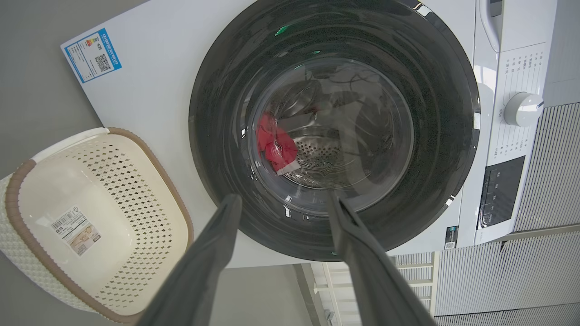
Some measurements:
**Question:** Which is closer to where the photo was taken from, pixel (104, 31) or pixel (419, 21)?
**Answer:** pixel (419, 21)

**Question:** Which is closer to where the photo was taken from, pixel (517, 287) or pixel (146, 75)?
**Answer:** pixel (146, 75)

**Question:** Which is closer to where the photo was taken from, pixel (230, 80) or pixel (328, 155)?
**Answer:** pixel (230, 80)

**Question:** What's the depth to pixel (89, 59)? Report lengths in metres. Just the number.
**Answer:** 0.361

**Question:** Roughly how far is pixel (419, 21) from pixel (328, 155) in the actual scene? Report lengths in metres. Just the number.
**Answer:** 0.266

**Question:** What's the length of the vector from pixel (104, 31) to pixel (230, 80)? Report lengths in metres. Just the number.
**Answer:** 0.228

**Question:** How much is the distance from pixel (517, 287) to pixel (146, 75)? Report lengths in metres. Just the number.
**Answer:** 1.870

